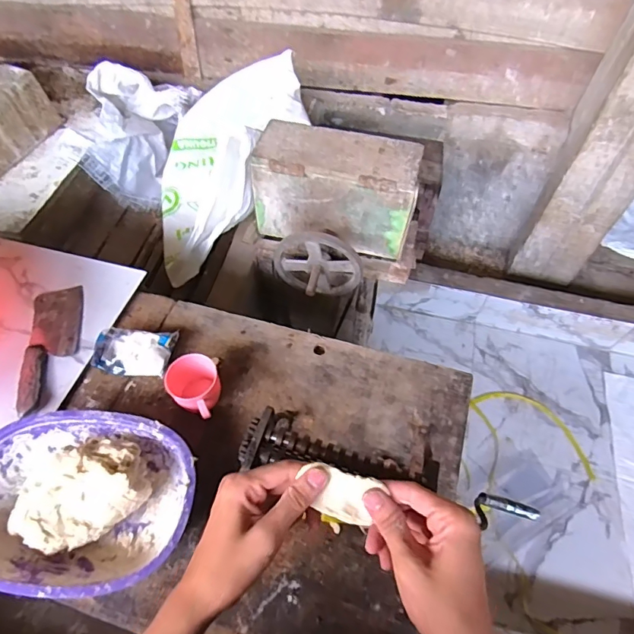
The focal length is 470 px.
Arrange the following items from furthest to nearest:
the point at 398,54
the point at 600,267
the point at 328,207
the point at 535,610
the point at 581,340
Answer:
the point at 600,267
the point at 581,340
the point at 398,54
the point at 535,610
the point at 328,207

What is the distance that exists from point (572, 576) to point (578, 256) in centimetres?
109.4

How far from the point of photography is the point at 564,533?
1407 millimetres

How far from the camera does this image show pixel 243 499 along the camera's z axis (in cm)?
35.3

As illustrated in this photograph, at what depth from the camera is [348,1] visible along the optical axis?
144.6 centimetres

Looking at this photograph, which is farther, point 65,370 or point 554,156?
point 554,156

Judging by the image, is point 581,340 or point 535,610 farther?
point 581,340

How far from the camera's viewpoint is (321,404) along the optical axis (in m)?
0.728

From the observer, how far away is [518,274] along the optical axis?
193.4 centimetres

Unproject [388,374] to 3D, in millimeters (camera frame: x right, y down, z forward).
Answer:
(116, 93, 757)

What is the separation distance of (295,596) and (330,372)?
318mm

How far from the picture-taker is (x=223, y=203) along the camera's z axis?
115.5 centimetres

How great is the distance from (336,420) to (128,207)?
45.63 inches

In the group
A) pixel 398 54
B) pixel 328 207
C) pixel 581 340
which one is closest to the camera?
pixel 328 207

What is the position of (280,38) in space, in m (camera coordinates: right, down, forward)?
(-0.124, -0.939, 1.569)

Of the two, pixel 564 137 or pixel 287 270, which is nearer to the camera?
pixel 287 270

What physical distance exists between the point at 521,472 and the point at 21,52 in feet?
7.838

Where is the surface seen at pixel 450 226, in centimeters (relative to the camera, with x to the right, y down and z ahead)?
(57.9, -39.1, 202.0)

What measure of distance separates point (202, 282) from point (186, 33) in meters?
0.924

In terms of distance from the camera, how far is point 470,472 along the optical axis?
1.504 meters

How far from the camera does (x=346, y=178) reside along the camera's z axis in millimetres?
957

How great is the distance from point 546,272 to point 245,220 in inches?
50.77

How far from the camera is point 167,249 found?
127.5 centimetres
